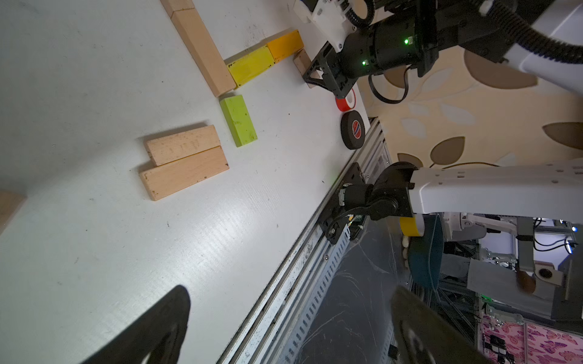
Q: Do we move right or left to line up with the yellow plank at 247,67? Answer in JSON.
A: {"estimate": "left"}
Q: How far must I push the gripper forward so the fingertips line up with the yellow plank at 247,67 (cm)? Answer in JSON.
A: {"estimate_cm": 26.1}
